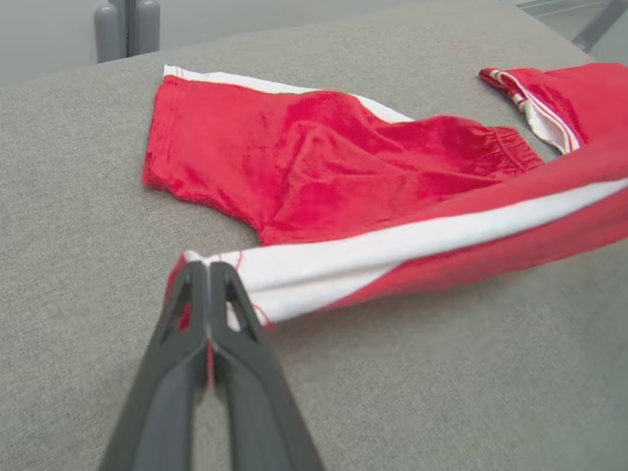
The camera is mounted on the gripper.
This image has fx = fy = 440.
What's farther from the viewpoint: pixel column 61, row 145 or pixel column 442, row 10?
pixel column 442, row 10
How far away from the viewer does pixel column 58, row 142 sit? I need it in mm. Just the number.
303
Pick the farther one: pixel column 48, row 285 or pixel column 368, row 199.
pixel column 368, row 199
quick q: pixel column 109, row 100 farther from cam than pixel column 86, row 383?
Yep
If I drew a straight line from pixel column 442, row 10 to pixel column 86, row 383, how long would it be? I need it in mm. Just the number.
630
